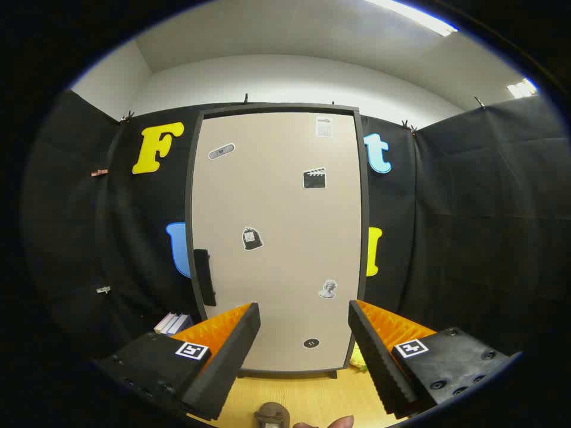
Query: Can you tell me whether the spot at pixel (166,150) or the spot at pixel (292,339) is closer to the camera? Answer in a sentence.
Result: That would be the spot at pixel (292,339).
Query: Between the spot at pixel (269,201) and the spot at pixel (372,230), which is at greater depth? Tell me briefly.
Result: the spot at pixel (372,230)
Query: In this picture, how far from the camera is the spot at pixel (418,151) in cm? Tell me briefly.
Result: About 88cm.
Query: Estimate the distance that separates the spot at pixel (269,201) and the spot at pixel (271,122). (in cm) Tell me briefly.
Result: 21cm or so.
Query: How far back from the lens is the spot at pixel (271,122) in cm? Answer in a sentence.
Result: The spot at pixel (271,122) sits about 39cm away.
Query: Estimate depth: the spot at pixel (188,213). (in cm) Tell me briefly.
Result: Close to 39cm.
